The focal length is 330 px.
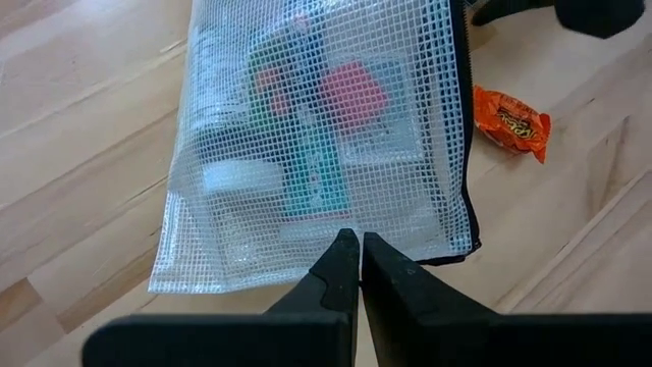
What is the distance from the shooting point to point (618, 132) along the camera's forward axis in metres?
0.314

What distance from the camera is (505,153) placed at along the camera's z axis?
0.289 m

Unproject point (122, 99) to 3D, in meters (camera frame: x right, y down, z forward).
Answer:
(-0.151, -0.064, 0.240)

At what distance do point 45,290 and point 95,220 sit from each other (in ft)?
0.168

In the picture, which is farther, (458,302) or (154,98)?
(154,98)

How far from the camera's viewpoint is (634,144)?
0.315m

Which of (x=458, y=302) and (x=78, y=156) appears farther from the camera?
(x=78, y=156)

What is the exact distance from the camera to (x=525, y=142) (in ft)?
0.895

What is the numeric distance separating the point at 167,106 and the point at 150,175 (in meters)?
0.053

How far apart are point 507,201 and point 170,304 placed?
276 millimetres

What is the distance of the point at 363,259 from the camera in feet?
0.303

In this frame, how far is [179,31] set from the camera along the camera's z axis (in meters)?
0.255

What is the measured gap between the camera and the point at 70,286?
0.214 m

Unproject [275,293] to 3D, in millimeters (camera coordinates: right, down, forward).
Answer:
(-37, 74, 230)

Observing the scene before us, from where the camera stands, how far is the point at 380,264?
0.261 ft

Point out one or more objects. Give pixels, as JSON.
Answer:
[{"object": "mesh pouch", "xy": [317, 133]}]

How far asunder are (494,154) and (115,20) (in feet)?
1.064
